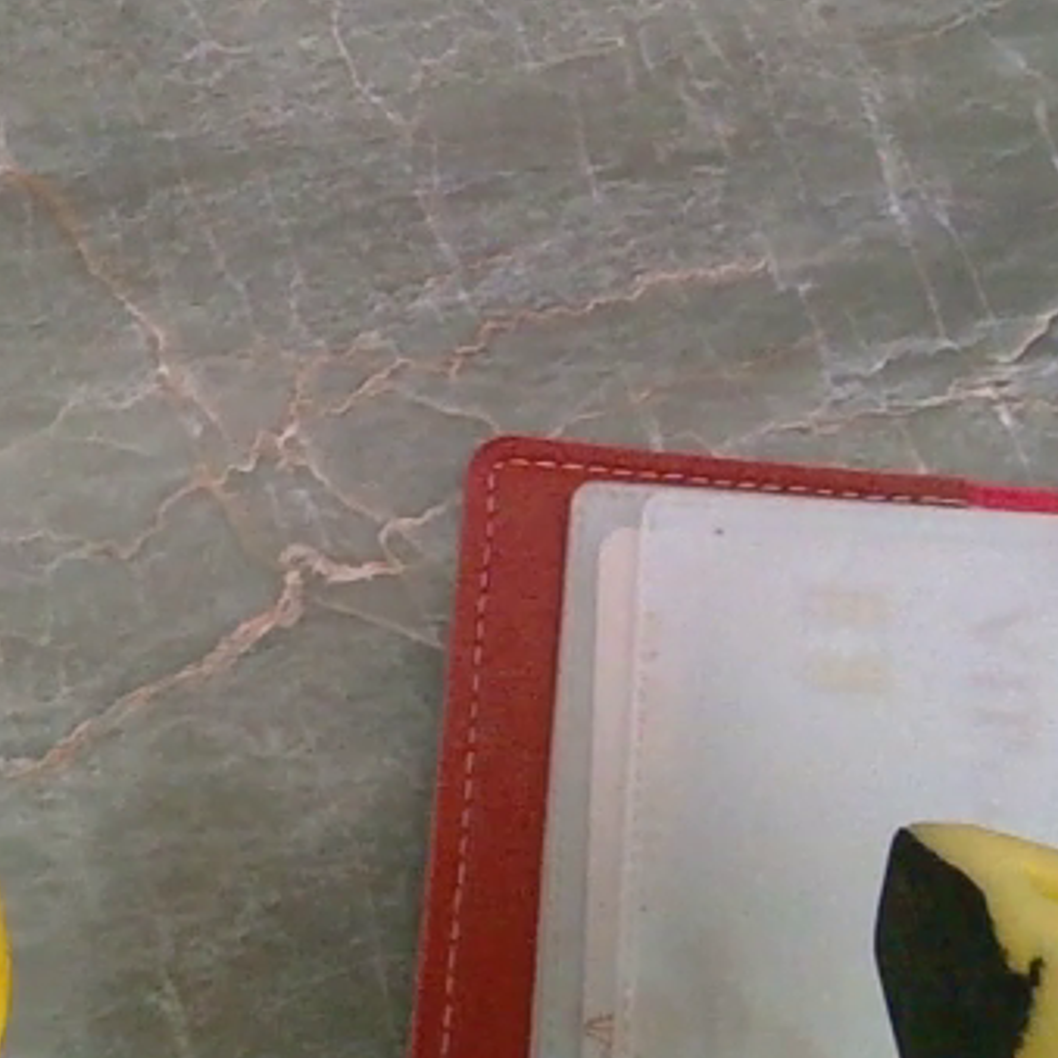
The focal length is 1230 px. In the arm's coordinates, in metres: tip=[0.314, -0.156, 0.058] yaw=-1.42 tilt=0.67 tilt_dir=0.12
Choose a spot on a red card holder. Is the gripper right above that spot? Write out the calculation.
Red card holder: at (482, 887)
Going straight down, the gripper lands at: (436, 836)
Gap right in the image ~ 0.005 m
Gap up in the image ~ -0.006 m
Image right, in the arm's axes = (cos(yaw), sin(yaw)) = (cos(-1.42), sin(-1.42)) = (0.150, -0.989)
Image up, in the arm's axes = (-sin(yaw), cos(yaw)) = (0.989, 0.150)
Move = gap right * image right + gap up * image up = 0.005 * (0.150, -0.989) + (-0.006) * (0.989, 0.150) = (-0.005, -0.006) m
Target = tip + move = (0.314, -0.156) + (-0.005, -0.006) = (0.309, -0.162) m
Length of the move = sqrt((-0.005)**2 + (-0.006)**2) = 0.008 m
Lined up (within 0.02 m)? 0.008 < 0.02, so yes
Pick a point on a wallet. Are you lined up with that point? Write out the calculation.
Wallet: at (731, 672)
Going straight down, the gripper lands at: (436, 836)
Gap right in the image ~ 0.033 m
Gap up in the image ~ 0.017 m
Image right, in the arm's axes = (cos(yaw), sin(yaw)) = (cos(-1.42), sin(-1.42)) = (0.150, -0.989)
Image up, in the arm's axes = (-sin(yaw), cos(yaw)) = (0.989, 0.150)
Move = gap right * image right + gap up * image up = 0.033 * (0.150, -0.989) + 0.017 * (0.989, 0.150) = (0.022, -0.030) m
Target = tip + move = (0.314, -0.156) + (0.022, -0.030) = (0.336, -0.186) m
Length of the move = sqrt(0.022**2 + (-0.030)**2) = 0.037 m
Lined up (within 0.02 m)? 0.037 >= 0.02, so no
